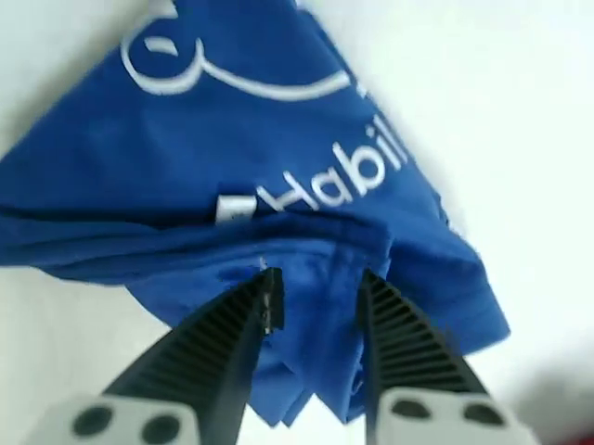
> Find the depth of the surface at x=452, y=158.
About 17.6 centimeters.
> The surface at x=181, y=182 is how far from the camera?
14.6 centimeters or so.
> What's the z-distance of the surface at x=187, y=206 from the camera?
Somewhere near 14.9 centimeters.
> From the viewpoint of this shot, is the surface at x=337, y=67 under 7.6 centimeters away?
No.
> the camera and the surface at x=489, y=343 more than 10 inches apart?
No.
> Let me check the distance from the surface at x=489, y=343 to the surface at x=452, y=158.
It's about 7.5 centimeters.
